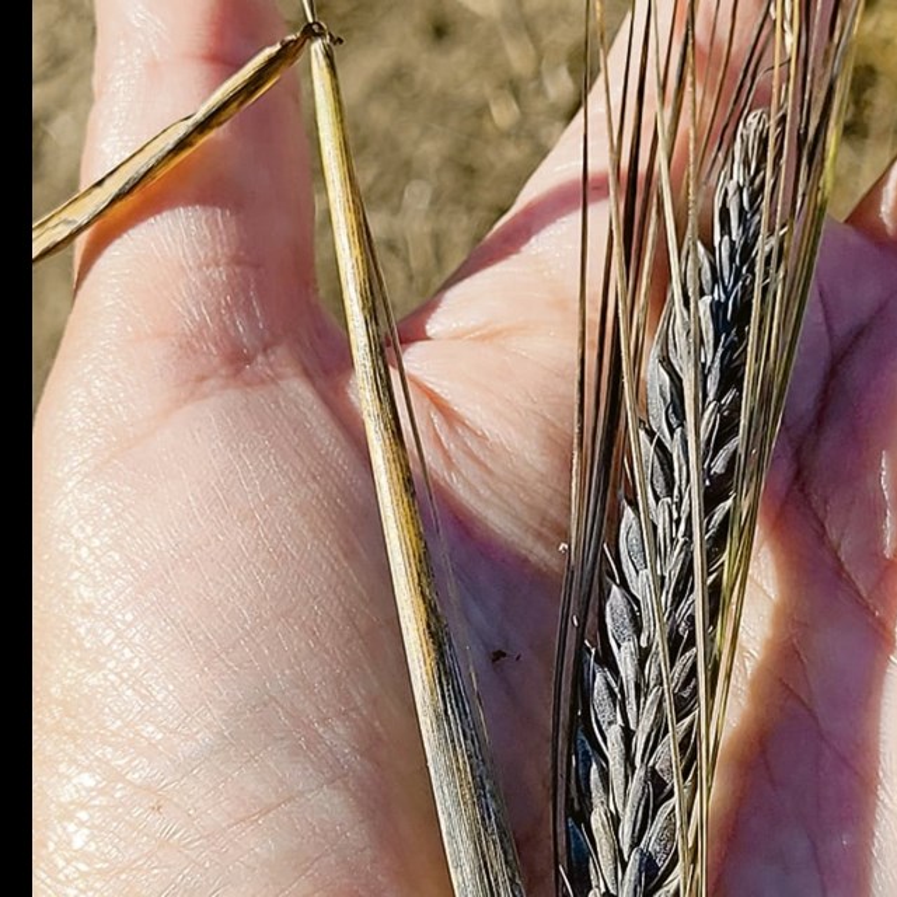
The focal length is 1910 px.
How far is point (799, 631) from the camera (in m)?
0.217
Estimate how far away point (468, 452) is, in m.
0.213
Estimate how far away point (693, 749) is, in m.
0.199
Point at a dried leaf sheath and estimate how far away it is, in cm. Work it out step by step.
Pixel: (167, 146)
Edges: (32, 252), (318, 28)
Span in pixels = √((318 - 32)² + (252 - 28)²) = 363 px
Physical span ≈ 3.9 cm
Distance = focal length × physical span / span in pixels = 1910 × 3.9 / 363 = 20.5 cm
